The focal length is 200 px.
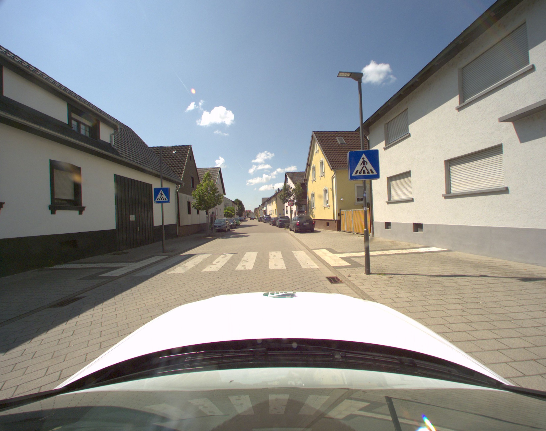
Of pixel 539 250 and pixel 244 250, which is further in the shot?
pixel 244 250

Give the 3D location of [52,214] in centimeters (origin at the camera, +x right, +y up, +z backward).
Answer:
(-818, -1, -745)

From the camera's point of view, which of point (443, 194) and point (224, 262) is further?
point (443, 194)

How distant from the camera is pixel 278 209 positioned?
49.1m

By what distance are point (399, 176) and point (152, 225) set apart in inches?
596

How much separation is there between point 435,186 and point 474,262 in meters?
3.44

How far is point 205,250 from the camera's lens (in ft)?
34.2

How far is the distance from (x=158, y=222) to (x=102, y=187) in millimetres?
5262

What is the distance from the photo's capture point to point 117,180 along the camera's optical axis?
35.0ft

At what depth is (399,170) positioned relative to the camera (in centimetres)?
992

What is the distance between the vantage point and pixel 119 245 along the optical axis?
10720 millimetres

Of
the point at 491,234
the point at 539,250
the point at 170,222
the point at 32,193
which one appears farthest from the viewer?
the point at 170,222

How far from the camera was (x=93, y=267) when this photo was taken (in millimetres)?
7270

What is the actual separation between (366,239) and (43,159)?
1414cm

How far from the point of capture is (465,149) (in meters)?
6.74

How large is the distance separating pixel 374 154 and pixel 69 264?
1133 centimetres

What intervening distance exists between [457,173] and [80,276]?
498 inches

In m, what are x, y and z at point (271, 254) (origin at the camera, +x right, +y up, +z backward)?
(-0.23, -1.64, -8.52)

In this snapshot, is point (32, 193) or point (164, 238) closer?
point (32, 193)

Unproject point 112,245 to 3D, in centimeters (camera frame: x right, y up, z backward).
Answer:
(-812, -152, -1007)

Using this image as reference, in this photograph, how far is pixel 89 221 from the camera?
895cm

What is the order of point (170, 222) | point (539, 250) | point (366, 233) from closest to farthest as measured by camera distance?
point (539, 250)
point (366, 233)
point (170, 222)

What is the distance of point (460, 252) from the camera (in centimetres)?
693
